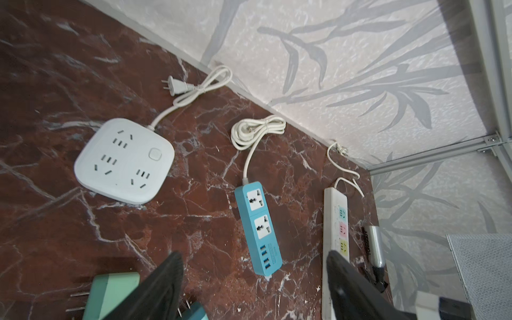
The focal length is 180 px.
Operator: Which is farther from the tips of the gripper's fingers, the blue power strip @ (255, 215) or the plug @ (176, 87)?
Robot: plug
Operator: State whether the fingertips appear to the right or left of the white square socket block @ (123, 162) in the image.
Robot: right
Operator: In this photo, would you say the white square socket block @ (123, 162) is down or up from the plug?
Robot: down
